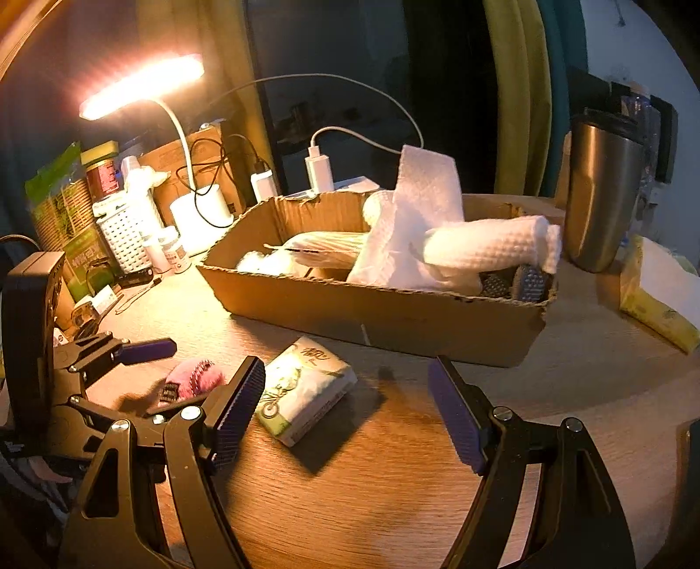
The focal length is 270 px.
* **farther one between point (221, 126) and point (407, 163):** point (221, 126)
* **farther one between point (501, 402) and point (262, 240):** point (262, 240)
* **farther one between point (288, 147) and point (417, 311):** point (288, 147)
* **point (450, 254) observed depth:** 16.3 cm
